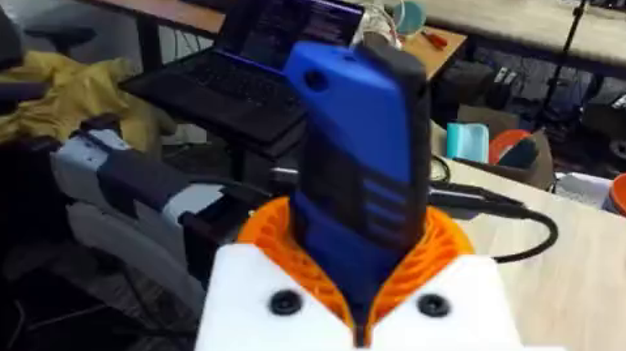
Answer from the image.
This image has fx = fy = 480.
How much greater is the camera distance to the surface at (98, 312) than to the surface at (181, 256)? Tell me briefly. That's about 3.9 feet.
distance camera the surface at (612, 20)
Tell me briefly. Roughly 6.9 feet.
What distance separates the surface at (533, 38) from the camera? Tell me briefly. 5.9 feet, roughly.
the depth at the surface at (98, 94)? Tell me briefly. 4.8 feet.
how far between the surface at (612, 20) and the surface at (98, 312)
Tell me briefly. About 8.0 feet.
Tell me the distance between the camera and the surface at (275, 30). Tell me briefly. Roughly 3.3 feet from the viewpoint.
